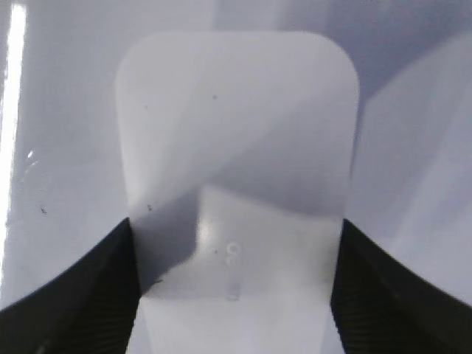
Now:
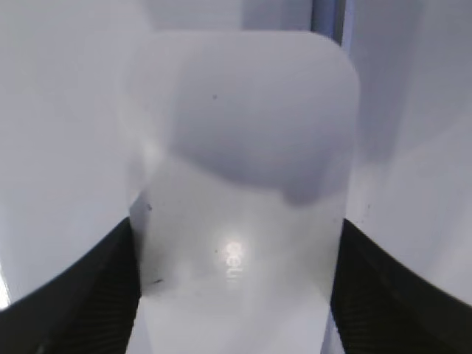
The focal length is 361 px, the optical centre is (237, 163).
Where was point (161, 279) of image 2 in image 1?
moved
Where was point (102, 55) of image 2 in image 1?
[440, 166]
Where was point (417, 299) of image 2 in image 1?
on the gripper
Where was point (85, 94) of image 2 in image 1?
[406, 190]
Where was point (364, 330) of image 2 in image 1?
on the gripper
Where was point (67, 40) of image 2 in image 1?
[421, 146]
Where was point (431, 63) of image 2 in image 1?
out of view
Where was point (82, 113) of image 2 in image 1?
[394, 203]
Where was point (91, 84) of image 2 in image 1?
[416, 184]
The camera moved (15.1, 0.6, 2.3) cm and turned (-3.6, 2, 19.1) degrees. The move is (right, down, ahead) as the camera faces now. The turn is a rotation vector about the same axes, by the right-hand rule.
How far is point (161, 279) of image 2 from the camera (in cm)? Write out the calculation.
In image 1: it moved, so can't triangulate
Estimated depth ≈ 11.2 cm
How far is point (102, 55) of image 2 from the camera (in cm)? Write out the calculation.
In image 1: (440, 166)
Lens distortion: small
With the camera's turn undone = (440, 166) rotated by (3.6, -2, -19.1) degrees = (412, 80)
Shift in x = 412 - 102 = 310 px
Pixels from centre = 412 - 237 = 175 px
Depth = (focal length × move right - pixels from centre × move ahead) / shift = (361 × 15.1 - 175 × 2.3) / 310 = (5451.1 - 402.5) / 310 = 5048.6 / 310 = 16.3 cm
